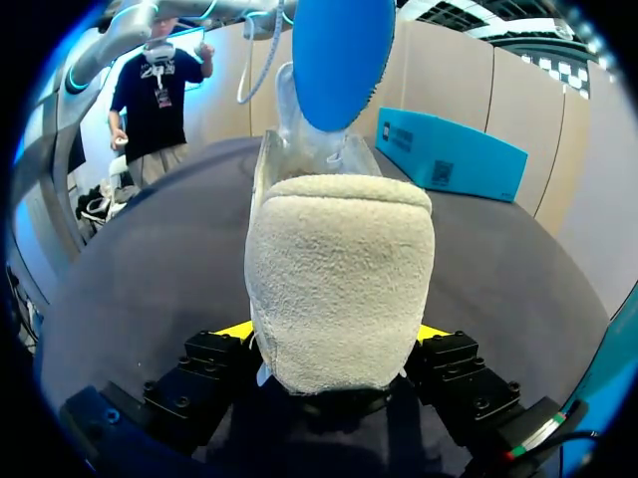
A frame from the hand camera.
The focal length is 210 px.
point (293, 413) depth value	92 mm
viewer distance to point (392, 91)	1343 mm
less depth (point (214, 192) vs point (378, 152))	point (214, 192)
